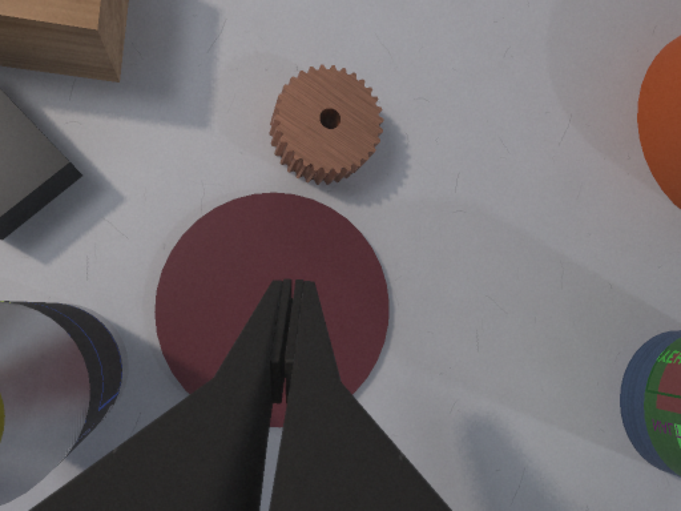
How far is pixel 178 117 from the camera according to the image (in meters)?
0.23

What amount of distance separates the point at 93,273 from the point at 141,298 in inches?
0.77

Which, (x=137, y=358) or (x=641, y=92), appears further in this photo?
(x=641, y=92)

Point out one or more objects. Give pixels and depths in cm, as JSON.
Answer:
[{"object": "bottle", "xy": [52, 386], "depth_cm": 13.0}, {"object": "coaster", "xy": [241, 270], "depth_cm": 22.3}, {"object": "gear", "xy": [334, 108], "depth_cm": 21.9}]

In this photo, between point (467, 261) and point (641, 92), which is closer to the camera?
point (467, 261)

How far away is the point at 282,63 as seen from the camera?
0.24m

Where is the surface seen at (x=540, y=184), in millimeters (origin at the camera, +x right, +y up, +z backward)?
(90, 32, -259)

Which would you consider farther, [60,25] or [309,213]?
[309,213]

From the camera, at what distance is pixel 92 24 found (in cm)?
18.1

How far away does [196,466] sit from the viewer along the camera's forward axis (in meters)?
0.07

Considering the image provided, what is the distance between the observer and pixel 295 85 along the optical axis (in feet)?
0.71

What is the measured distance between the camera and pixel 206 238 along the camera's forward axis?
0.22m

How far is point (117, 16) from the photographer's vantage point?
0.21 meters

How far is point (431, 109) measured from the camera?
0.822ft

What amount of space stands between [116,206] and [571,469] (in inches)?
8.56

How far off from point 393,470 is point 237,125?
0.606 ft

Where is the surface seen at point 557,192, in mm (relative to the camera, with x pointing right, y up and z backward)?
(98, 28, -260)

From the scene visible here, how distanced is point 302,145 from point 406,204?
5.4 cm
